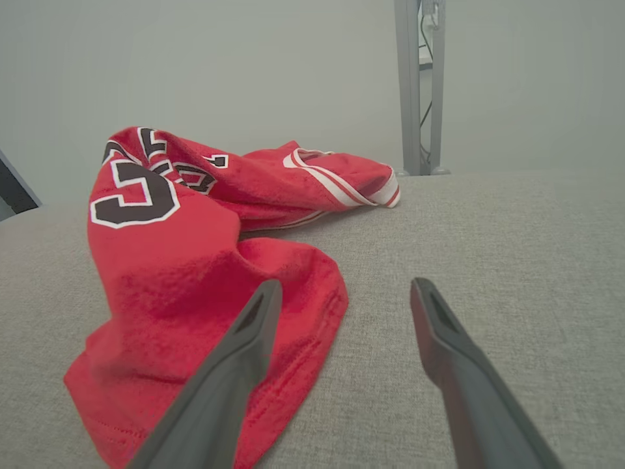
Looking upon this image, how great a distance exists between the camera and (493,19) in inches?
17.40

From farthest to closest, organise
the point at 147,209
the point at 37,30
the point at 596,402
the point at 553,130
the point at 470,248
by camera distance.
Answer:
the point at 37,30 → the point at 553,130 → the point at 470,248 → the point at 147,209 → the point at 596,402

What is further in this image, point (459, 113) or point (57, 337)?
point (459, 113)

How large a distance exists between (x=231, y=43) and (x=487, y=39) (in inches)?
16.21

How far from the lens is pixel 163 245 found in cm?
15.1

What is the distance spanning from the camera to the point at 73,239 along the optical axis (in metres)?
0.367

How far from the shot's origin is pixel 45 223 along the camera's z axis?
0.442m

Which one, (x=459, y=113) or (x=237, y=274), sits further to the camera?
(x=459, y=113)

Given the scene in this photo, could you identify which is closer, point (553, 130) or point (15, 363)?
point (15, 363)

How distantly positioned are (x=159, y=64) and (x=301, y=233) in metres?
0.533

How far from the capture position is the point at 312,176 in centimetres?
26.2

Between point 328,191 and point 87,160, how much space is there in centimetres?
77.3

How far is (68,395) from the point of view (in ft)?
0.613

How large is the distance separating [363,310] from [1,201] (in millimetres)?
1411

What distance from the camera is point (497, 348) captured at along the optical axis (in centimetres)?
14.9

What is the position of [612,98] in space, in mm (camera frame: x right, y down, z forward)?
(462, -211, 448)

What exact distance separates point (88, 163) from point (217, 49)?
45.7cm

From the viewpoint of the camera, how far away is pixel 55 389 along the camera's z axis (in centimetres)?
19.2

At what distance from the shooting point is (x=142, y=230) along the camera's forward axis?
6.33 inches

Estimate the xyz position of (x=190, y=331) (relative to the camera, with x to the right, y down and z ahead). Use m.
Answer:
(-0.052, 0.042, 0.142)

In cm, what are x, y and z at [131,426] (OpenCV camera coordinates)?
(-7.9, 8.4, 14.5)

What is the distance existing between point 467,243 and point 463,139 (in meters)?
0.414

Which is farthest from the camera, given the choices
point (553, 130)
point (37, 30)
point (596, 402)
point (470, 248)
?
point (37, 30)
